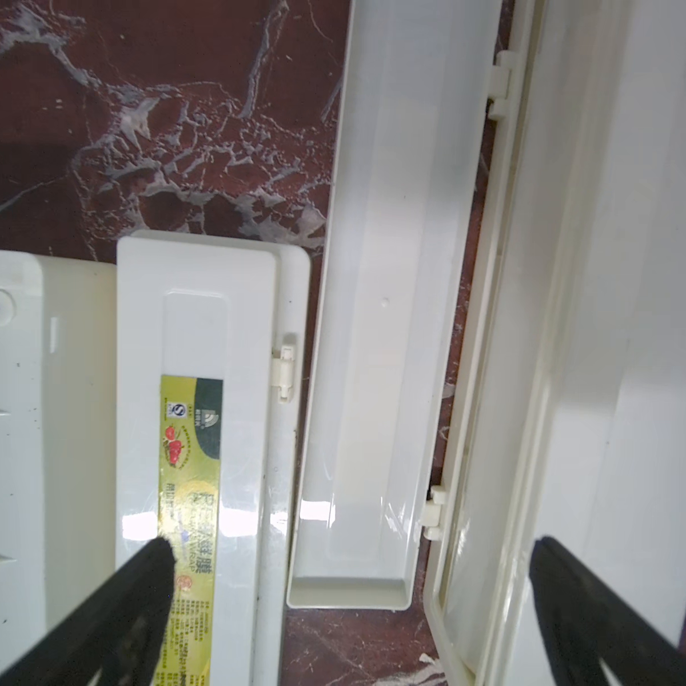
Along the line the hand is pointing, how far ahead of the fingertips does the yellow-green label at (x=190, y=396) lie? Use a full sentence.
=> The yellow-green label at (x=190, y=396) lies ahead of the gripper tips, along the gripper axis, by 0.096 m.
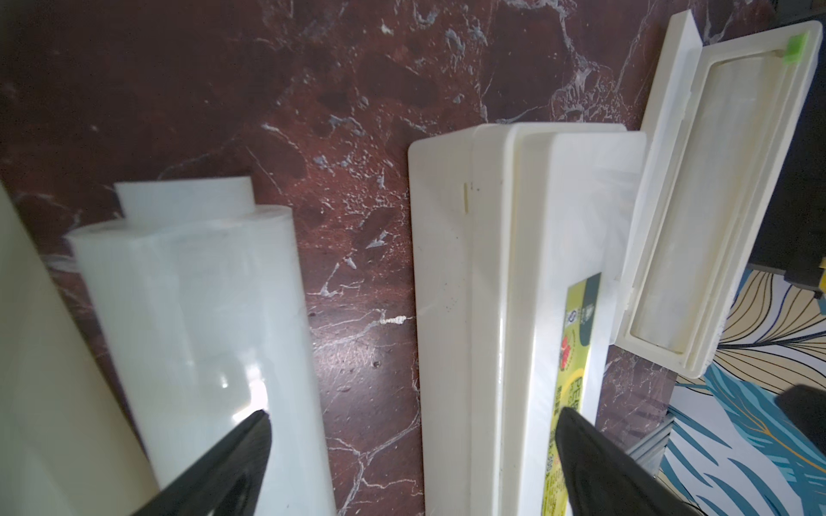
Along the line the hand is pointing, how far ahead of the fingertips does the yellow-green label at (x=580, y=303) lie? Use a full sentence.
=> The yellow-green label at (x=580, y=303) lies ahead of the gripper tips, along the gripper axis, by 0.052 m.
